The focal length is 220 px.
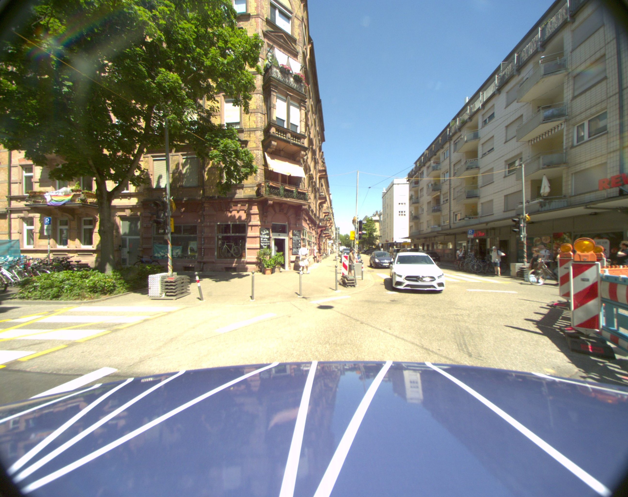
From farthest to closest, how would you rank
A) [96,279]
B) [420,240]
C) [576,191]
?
[420,240], [576,191], [96,279]

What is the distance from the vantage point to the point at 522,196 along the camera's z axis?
15.7 m

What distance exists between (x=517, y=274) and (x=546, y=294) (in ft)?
11.4

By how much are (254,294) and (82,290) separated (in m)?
5.32

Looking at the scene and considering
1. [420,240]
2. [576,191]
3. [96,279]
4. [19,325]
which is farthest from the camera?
[420,240]

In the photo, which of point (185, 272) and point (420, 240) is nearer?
point (185, 272)

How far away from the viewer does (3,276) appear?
8.21m

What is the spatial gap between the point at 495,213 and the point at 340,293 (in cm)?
1769

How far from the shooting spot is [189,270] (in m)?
13.4

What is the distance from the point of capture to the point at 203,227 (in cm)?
1312

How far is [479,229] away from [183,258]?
78.2ft

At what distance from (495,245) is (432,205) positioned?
1344 cm

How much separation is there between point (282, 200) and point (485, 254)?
2016 centimetres

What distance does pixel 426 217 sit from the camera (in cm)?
3219

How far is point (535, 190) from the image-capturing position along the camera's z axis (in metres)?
15.3

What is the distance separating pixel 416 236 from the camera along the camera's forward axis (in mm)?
32654

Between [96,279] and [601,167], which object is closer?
[96,279]

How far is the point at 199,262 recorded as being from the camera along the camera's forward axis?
13.1m

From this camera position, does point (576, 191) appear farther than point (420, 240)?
No

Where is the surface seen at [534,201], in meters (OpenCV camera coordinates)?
(13.71, -3.06, 13.78)

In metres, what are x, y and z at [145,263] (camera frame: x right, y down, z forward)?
(-10.14, 0.74, 13.20)

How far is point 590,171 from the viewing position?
1171 cm

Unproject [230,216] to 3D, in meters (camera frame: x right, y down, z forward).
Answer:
(-5.02, -2.04, 13.08)
